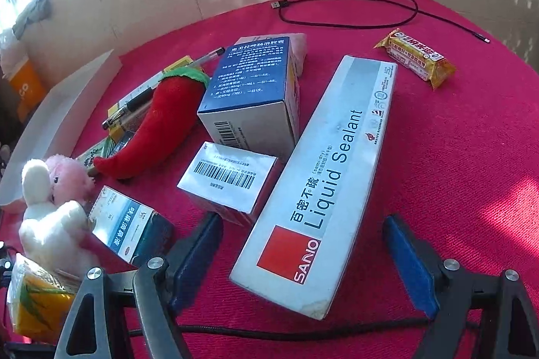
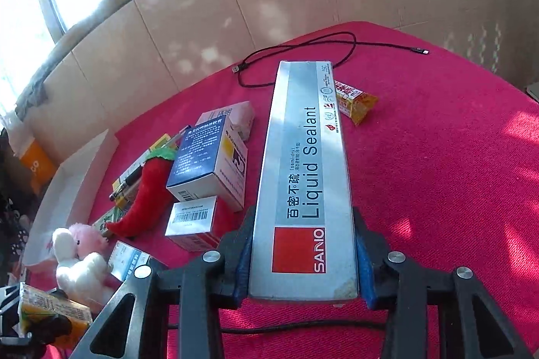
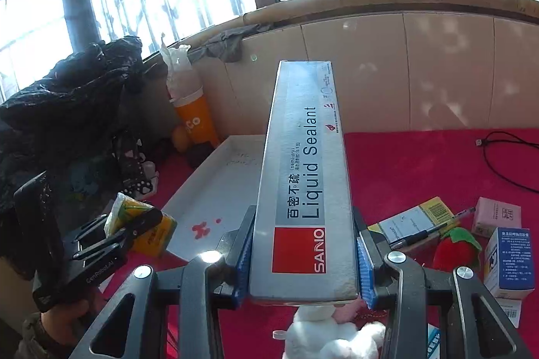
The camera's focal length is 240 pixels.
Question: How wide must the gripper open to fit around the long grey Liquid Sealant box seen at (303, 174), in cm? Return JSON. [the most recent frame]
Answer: {"answer_cm": 4.1}

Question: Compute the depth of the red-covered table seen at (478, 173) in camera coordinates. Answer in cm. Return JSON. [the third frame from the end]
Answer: {"answer_cm": 12.8}

